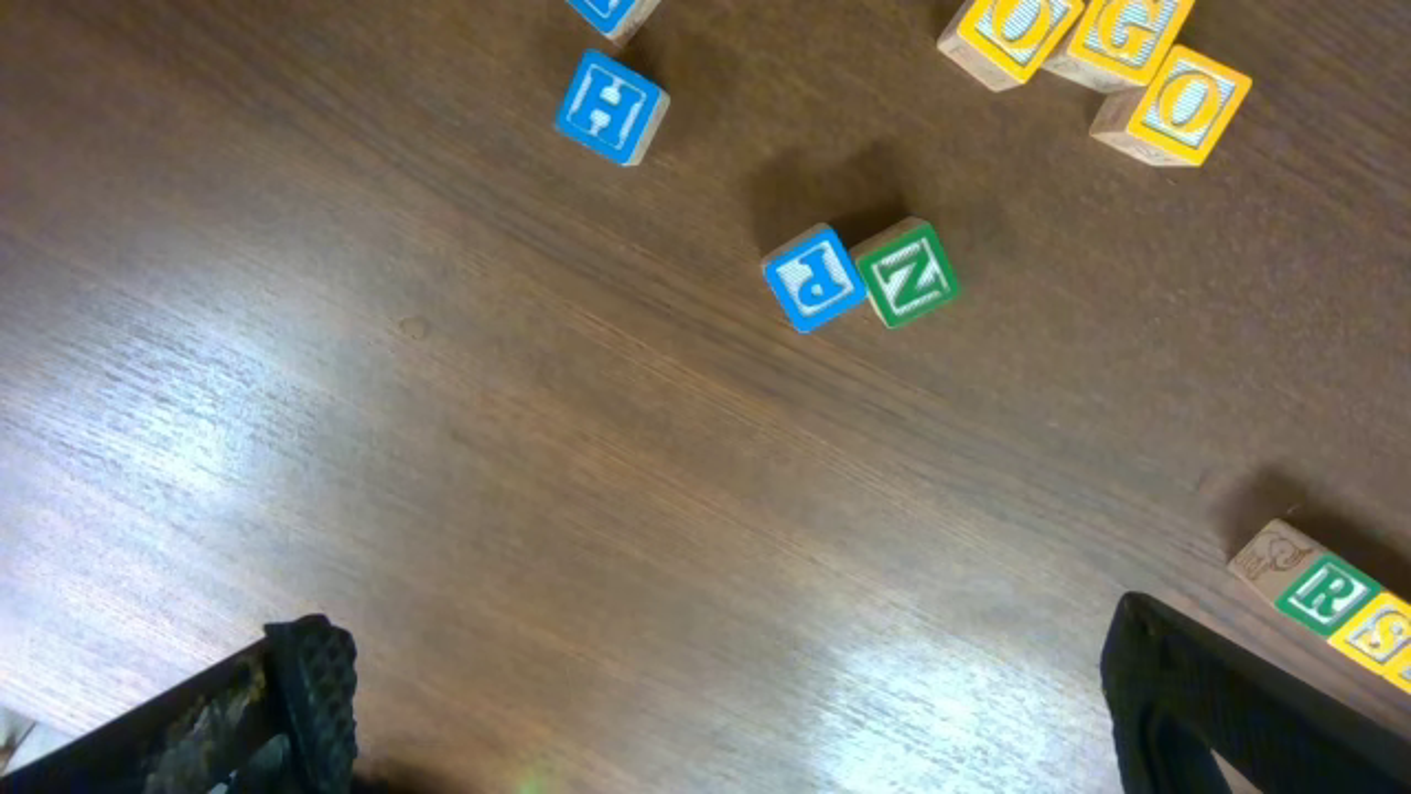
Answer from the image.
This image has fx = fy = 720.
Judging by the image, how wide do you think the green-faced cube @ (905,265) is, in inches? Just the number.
1.2
